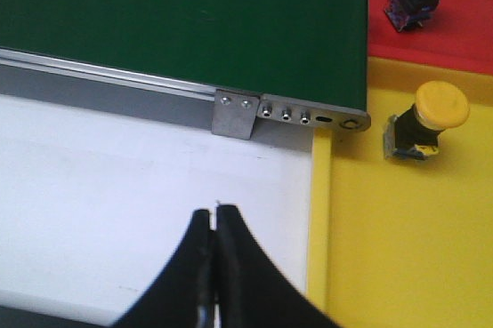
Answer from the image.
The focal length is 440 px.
<question>If the photo were rotated 180 degrees, which side would the yellow button at x=442, y=106 end up on, right or left?</question>
<answer>left</answer>
<question>Would the yellow tray at x=403, y=270 be cut away before the middle if you cropped the photo bit by bit from its left side?</question>
<answer>no</answer>
<question>In a left-to-right mirrored copy of this picture, which half holds the part of the red tray at x=458, y=39: right or left?</question>
<answer>left</answer>
